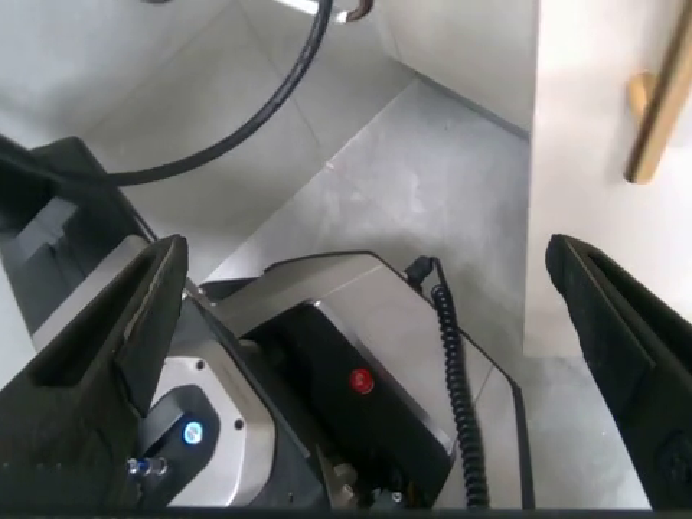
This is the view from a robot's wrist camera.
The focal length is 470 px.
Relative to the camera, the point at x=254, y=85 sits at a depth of 78.2 centimeters.
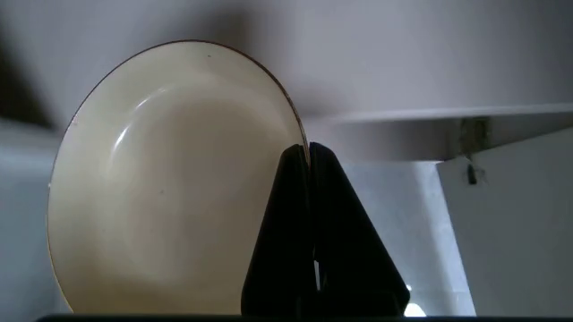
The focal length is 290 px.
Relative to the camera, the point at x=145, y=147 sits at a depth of 16.6 centimeters.
